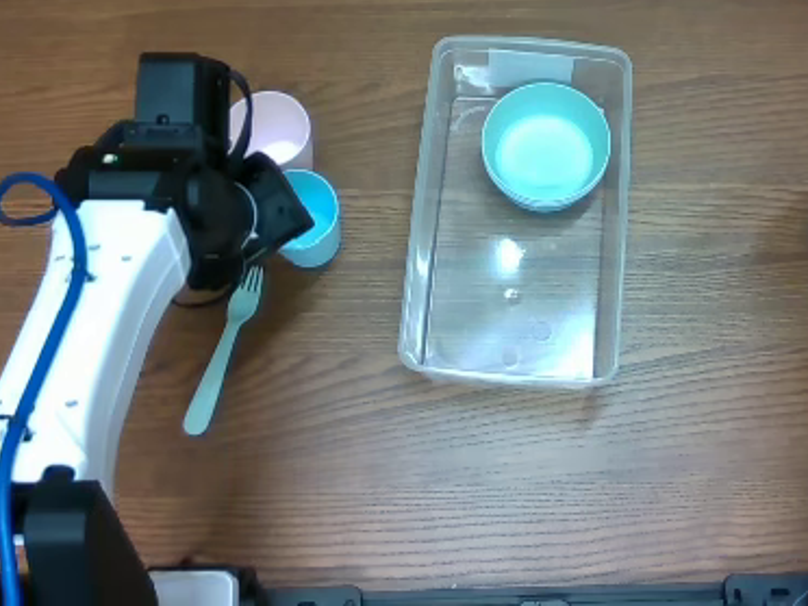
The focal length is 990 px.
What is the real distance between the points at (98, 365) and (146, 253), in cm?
7.5
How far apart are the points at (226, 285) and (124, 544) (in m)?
0.341
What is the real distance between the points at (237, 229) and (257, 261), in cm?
6.9
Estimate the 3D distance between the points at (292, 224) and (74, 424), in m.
0.313
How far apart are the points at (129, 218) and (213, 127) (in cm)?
13.5
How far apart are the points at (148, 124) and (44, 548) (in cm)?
30.0
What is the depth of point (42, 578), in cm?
40.6
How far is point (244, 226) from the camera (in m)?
0.702
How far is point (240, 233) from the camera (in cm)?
69.9
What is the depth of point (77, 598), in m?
0.409
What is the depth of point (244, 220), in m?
0.700
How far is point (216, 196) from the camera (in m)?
0.608
